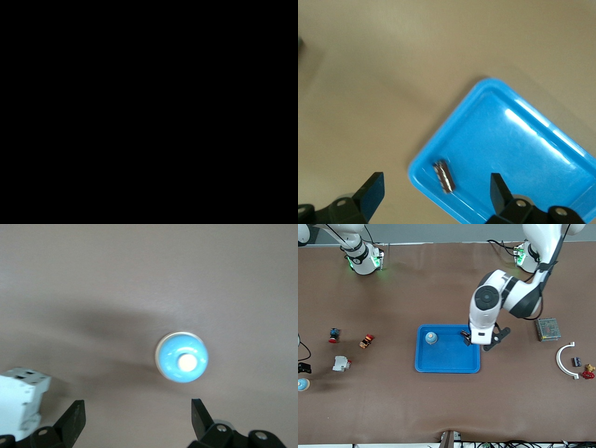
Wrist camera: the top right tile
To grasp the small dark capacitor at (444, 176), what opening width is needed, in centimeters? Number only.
2.5
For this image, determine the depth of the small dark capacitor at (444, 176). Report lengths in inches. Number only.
14.1
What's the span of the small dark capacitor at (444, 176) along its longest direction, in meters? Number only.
0.066
